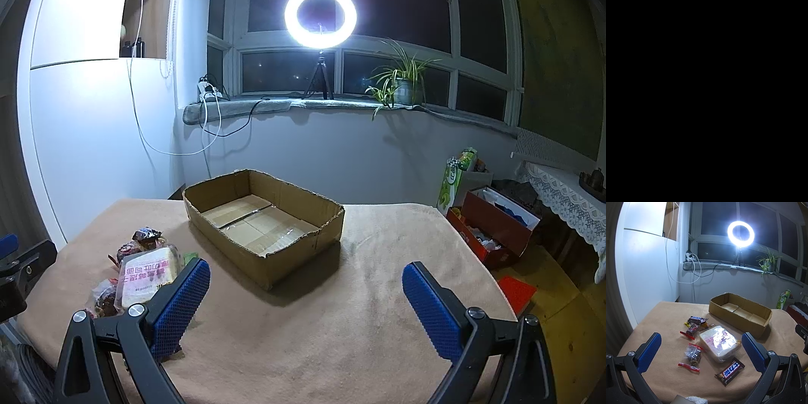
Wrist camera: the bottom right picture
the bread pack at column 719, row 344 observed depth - 0.231 meters
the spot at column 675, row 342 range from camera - 0.268 meters
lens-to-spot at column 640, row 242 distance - 0.265 meters
